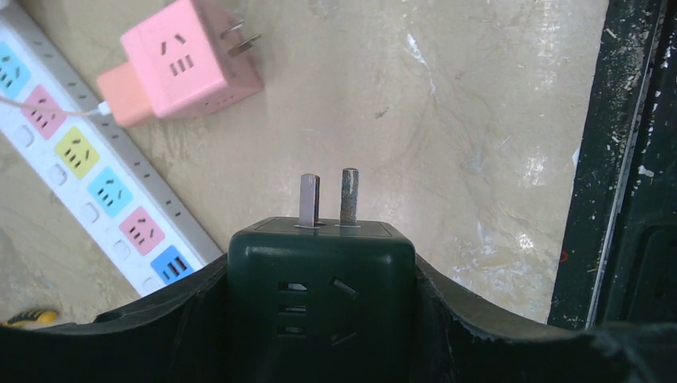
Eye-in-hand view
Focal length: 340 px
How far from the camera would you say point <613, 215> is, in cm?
approx. 26.0 cm

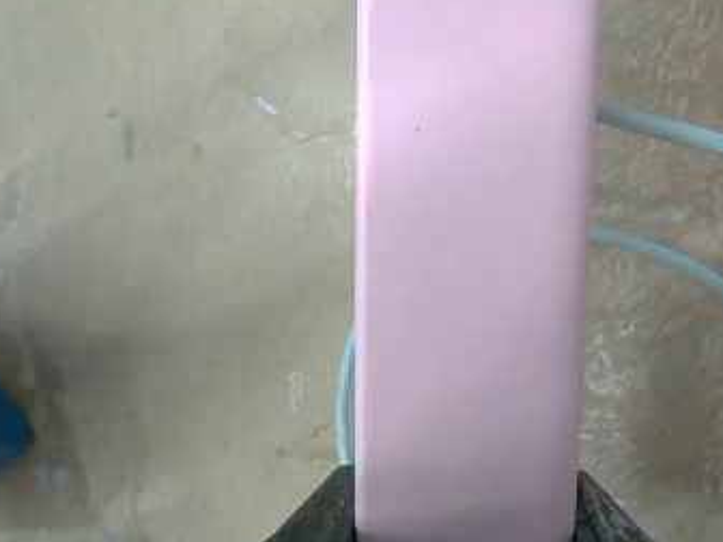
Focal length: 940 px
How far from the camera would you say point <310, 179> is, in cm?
approx. 23.7 cm

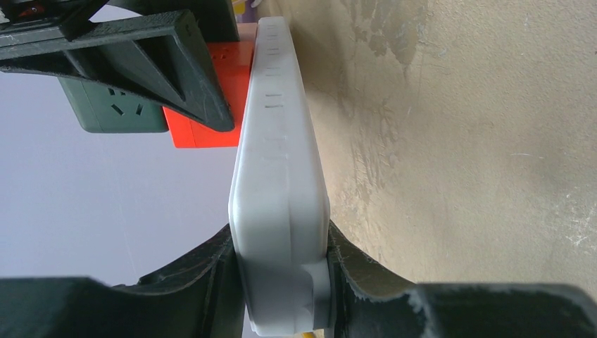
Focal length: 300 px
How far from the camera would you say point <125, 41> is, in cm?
approx. 15.2 cm

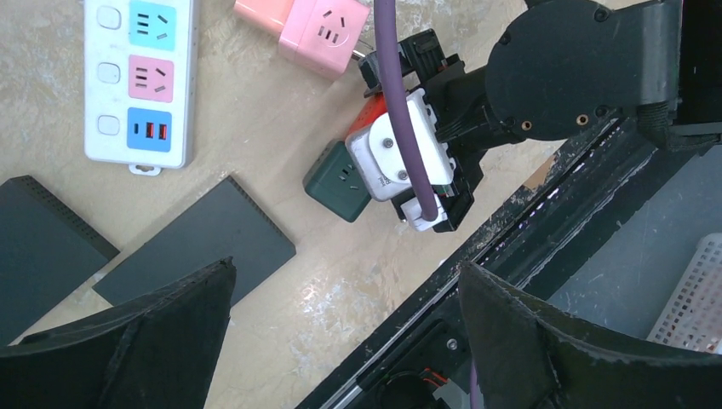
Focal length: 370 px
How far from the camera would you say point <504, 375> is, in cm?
approx. 10.0 cm

